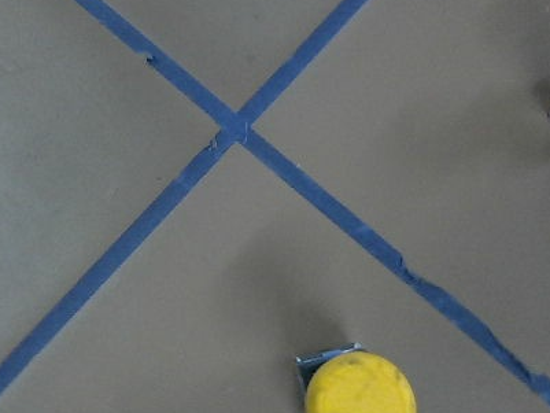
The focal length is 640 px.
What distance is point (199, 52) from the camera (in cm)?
32.8

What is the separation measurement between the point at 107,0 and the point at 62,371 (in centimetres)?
19.0

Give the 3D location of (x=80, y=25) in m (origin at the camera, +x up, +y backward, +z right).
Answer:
(0.095, -0.329, -0.102)

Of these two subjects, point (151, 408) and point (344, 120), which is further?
point (344, 120)

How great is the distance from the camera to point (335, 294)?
1.011ft

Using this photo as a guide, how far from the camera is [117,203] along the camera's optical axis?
1.024ft

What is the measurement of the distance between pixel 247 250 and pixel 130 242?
2.26 inches

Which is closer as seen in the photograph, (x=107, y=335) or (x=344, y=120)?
(x=107, y=335)

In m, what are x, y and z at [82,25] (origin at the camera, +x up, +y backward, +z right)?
(0.095, -0.329, -0.100)

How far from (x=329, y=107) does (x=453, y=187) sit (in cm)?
7.2

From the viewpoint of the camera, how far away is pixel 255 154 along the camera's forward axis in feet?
1.05

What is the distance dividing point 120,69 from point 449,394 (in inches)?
8.92

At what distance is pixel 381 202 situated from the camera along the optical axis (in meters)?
0.32

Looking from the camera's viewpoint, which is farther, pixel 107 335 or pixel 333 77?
pixel 333 77

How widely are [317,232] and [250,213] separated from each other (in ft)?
0.11

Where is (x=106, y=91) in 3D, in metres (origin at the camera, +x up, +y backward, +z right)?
(0.059, -0.322, -0.086)

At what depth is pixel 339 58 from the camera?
0.33 m

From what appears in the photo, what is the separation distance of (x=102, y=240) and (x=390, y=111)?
0.516 ft

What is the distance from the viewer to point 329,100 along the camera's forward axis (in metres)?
0.33

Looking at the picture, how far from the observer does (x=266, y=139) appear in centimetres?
32.1

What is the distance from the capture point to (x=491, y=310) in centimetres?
31.0
